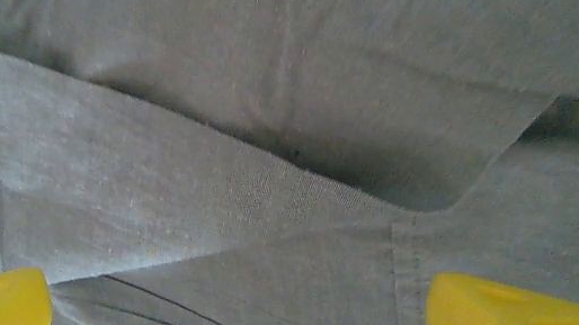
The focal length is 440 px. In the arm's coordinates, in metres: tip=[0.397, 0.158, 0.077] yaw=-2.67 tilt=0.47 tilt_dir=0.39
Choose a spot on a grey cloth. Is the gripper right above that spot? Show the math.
Grey cloth: pixel (379, 54)
Where the gripper would land: (303, 200)
Gap right in the image ≈ 0.016 m
Gap up in the image ≈ 0.045 m
Image right, in the arm's axes = (cos(yaw), sin(yaw)) = (cos(-2.67), sin(-2.67)) = (-0.891, -0.454)
Image up, in the arm's axes = (-sin(yaw), cos(yaw)) = (0.454, -0.891)
Move = gap right × image right + gap up × image up = 0.016 × (-0.891, -0.454) + 0.045 × (0.454, -0.891) = (0.006, -0.047) m
New position = tip + move = (0.397, 0.158) + (0.006, -0.047) = (0.403, 0.111) m
Length of the move = √(0.006² + (-0.047)²) = 0.047 m
Lined up (within 0.02 m)? 0.047 ≥ 0.02, so no
